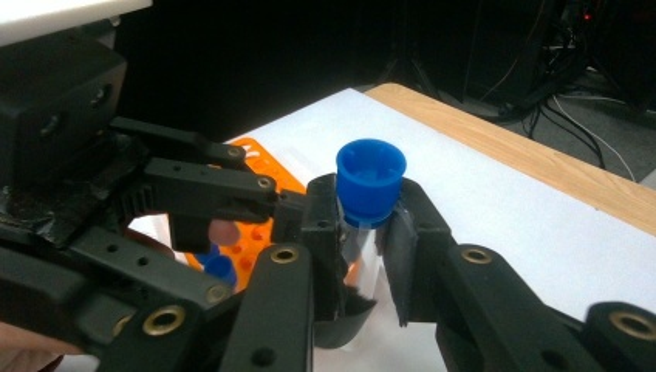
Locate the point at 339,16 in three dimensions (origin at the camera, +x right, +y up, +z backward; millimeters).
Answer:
(48, 661, -1311)

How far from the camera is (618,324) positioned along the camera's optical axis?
0.170ft

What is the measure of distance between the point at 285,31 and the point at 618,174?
1315mm

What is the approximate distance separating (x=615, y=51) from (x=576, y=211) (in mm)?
1676

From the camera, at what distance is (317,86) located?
132.5 centimetres

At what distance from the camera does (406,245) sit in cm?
8.0

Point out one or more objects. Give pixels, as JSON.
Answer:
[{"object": "blue cap", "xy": [372, 175]}]

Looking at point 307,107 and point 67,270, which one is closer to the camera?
point 67,270

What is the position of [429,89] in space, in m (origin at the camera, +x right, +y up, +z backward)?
(0.460, 0.433, -1.515)

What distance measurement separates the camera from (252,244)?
28.6 cm

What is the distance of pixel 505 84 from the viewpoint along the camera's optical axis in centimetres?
143.2

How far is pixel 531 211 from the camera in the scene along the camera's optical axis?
0.342m

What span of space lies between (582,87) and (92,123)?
7.080 feet

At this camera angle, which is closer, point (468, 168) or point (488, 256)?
point (488, 256)

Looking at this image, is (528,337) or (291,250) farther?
(291,250)

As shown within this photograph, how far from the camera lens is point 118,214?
12.5cm

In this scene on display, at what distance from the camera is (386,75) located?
60.49 inches

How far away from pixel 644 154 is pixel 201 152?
174.0 cm
